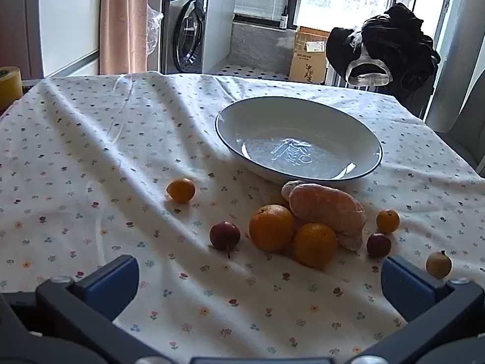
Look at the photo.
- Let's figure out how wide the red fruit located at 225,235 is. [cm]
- 2.7 cm.
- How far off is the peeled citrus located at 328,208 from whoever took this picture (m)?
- 0.331 m.
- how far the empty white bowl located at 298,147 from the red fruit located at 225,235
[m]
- 0.206 m.
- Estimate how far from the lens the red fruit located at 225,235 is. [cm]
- 31.4 cm.
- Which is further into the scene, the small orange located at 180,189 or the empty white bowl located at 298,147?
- The empty white bowl.
